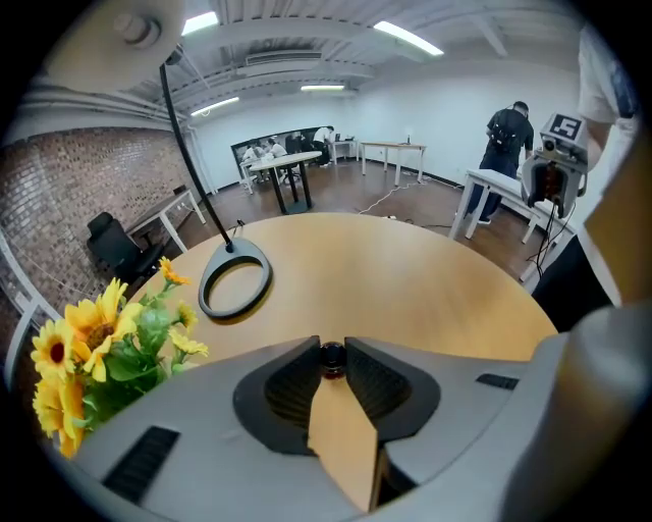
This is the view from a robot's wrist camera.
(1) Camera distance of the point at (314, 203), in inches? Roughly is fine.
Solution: About 93 in from the camera.
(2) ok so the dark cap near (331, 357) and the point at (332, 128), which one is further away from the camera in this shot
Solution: The point at (332, 128) is deeper.
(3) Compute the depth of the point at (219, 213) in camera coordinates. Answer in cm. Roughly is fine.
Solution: That's 274 cm.
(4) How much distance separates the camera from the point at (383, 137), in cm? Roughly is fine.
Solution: It's 356 cm away.
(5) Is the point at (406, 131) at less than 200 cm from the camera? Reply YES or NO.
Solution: NO.
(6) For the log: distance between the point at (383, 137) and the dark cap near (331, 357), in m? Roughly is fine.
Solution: My estimate is 5.11 m.
